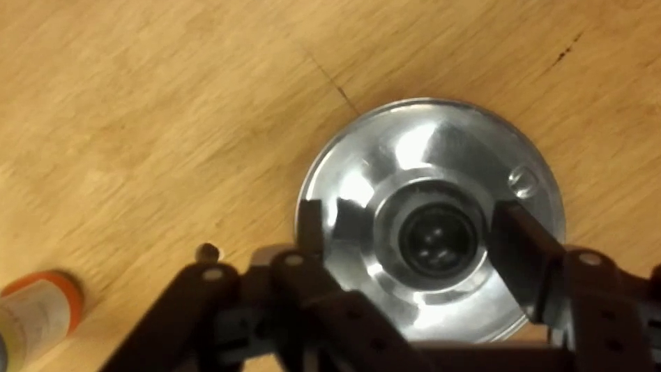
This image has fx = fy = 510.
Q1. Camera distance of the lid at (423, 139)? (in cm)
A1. 17.9

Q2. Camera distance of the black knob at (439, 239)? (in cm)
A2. 17.4

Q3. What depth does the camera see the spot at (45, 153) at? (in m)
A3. 0.199

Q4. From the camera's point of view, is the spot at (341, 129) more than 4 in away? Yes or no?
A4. Yes.

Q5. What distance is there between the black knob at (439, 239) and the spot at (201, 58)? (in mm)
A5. 110

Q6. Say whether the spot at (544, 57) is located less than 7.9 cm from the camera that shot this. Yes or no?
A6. No.

